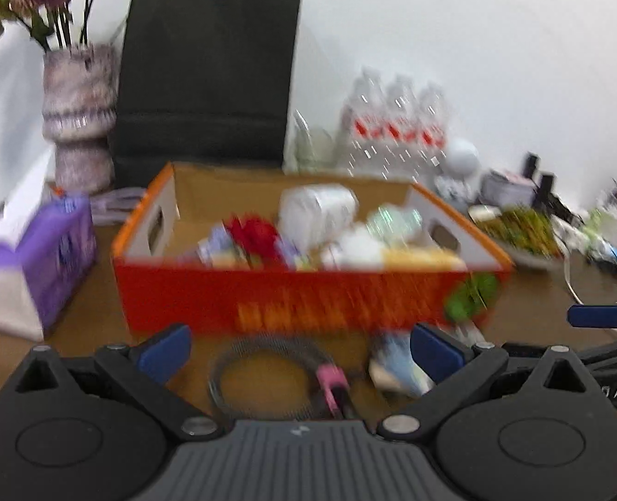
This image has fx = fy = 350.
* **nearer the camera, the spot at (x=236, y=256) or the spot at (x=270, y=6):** spot at (x=236, y=256)
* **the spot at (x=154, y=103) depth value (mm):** 420
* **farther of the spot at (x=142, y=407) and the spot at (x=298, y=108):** spot at (x=298, y=108)
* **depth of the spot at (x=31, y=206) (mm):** 212
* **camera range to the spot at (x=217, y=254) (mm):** 298
